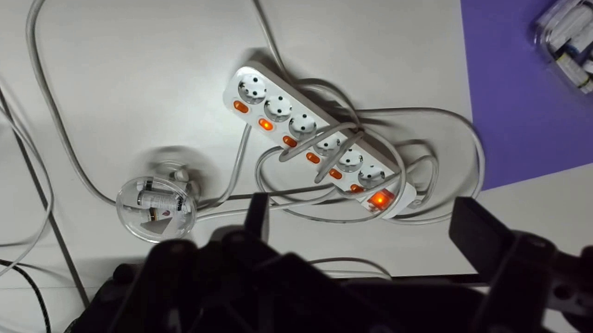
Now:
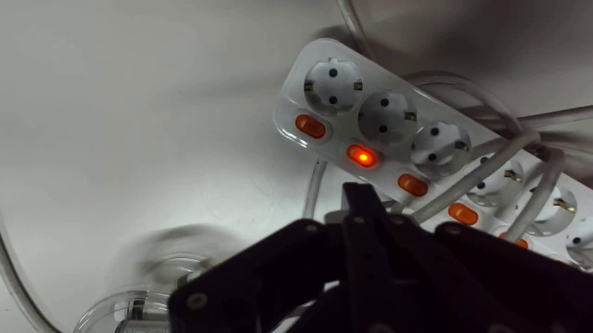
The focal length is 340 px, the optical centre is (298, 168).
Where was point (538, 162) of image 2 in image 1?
[346, 138]
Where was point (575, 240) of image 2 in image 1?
[368, 176]
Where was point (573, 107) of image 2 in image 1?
[388, 107]
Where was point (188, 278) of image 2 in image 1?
[175, 174]
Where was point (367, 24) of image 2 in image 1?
[281, 48]
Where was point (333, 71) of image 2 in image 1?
[255, 79]
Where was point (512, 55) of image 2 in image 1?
[359, 75]
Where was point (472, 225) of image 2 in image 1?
[316, 163]
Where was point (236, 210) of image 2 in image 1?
[203, 140]
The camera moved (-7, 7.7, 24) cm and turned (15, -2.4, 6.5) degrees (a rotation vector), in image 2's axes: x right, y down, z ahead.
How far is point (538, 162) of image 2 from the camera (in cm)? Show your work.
Same point in image 1: (346, 138)
Lens distortion: small
Without the rotation = (346, 138) rotated by (-15, 2.4, -6.5) degrees = (363, 221)
Shift in x = 363 − 538 = -175 px
Pixels from centre = 363 − 298 = 65 px
Depth = (focal length × move right − pixels from centre × move ahead) ÷ shift = (340 × (-7) − 65 × 24) ÷ (-175) = (-2380 − 1560) ÷ (-175) = -3940 ÷ (-175) = 22.5 cm
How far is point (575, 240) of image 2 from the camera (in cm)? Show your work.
Same point in image 1: (368, 176)
Lens distortion: small
Without the rotation = (368, 176) rotated by (-15, 2.4, -6.5) degrees = (392, 259)
Shift in x = 392 − 575 = -183 px
Pixels from centre = 392 − 298 = 94 px
Depth = (focal length × move right − pixels from centre × move ahead) ÷ shift = (340 × (-7) − 94 × 24) ÷ (-183) = (-2380 − 2256) ÷ (-183) = -4636 ÷ (-183) = 25.3 cm
